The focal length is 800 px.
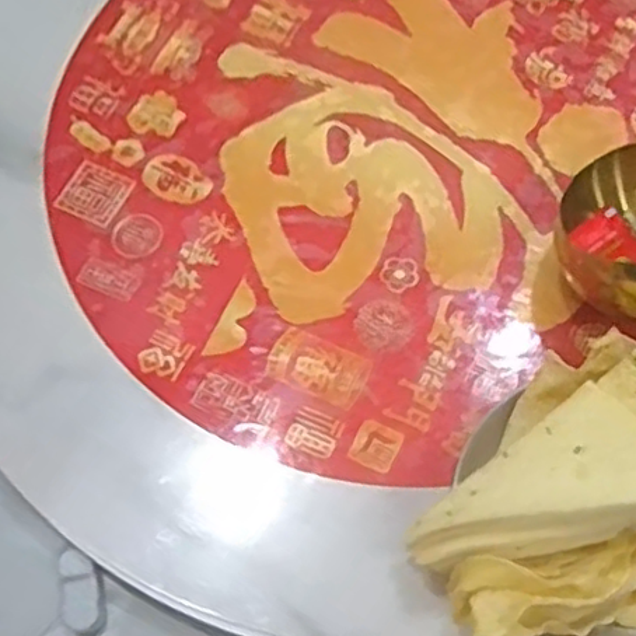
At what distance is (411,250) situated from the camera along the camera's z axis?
639mm

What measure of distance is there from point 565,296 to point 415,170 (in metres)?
0.16

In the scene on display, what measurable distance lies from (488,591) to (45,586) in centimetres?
30.3

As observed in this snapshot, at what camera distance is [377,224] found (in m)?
0.65

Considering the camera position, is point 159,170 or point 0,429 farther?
point 159,170

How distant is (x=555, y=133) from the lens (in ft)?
2.23

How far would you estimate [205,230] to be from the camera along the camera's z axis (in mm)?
658

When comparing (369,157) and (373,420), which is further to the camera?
(369,157)

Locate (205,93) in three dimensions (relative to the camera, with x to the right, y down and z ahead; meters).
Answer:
(-0.085, -0.177, 0.721)

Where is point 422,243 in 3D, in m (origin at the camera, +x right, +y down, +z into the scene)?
(0.084, -0.057, 0.641)

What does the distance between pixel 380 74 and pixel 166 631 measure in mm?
477

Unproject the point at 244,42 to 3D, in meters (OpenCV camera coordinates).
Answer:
(-0.054, -0.223, 0.739)

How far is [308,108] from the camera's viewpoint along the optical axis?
704 mm

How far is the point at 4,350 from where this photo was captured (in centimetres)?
62.1

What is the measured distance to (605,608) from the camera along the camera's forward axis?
467 millimetres

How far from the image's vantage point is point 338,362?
0.60 meters

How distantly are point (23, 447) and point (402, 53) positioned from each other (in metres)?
0.44

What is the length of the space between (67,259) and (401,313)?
250 millimetres

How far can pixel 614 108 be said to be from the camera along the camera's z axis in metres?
0.69

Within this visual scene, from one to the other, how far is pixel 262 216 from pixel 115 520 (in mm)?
255

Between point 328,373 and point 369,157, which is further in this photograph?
point 369,157
